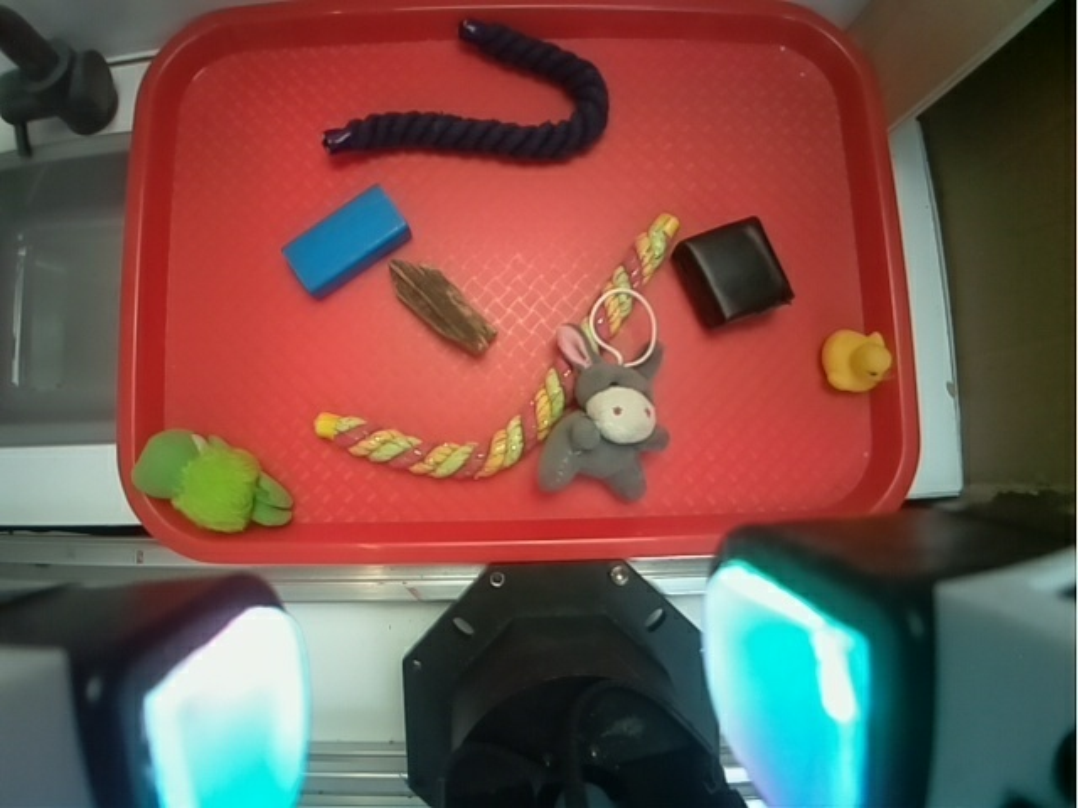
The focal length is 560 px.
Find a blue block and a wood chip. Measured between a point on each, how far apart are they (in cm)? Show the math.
Blue block: at (344, 238), depth ≈ 27.9 cm
Wood chip: at (443, 305), depth ≈ 27.7 cm
Offset in the image plane ≈ 6.2 cm
Depth offset = 27.9 - 27.7 = 0.2 cm
Total distance = √(offset in the image plane² + depth offset²) = √(6.2² + 0.2²) = 6.2 cm
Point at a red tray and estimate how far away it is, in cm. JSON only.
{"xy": [506, 539], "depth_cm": 27.3}
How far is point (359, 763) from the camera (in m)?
0.275
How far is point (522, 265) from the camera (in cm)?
29.2
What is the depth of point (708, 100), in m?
0.301
